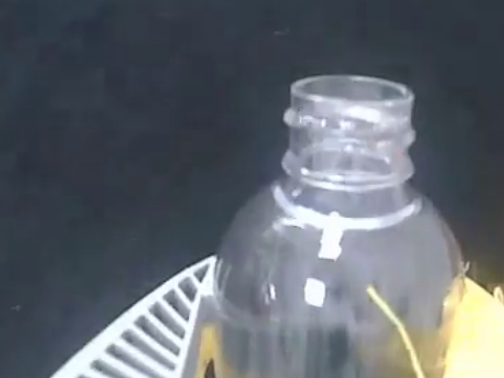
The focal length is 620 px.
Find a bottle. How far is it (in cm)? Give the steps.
Location: (312, 367)
Endpoints: (214, 299), (445, 299)
Size in pixels = 445 − 214 = 231 px
Physical size ≈ 4.1 cm
Depth = focal length × physical size / size in pixels = 620 × 4.1 / 231 = 11.0 cm
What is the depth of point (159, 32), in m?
0.267
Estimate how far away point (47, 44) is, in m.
0.258
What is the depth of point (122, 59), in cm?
26.0
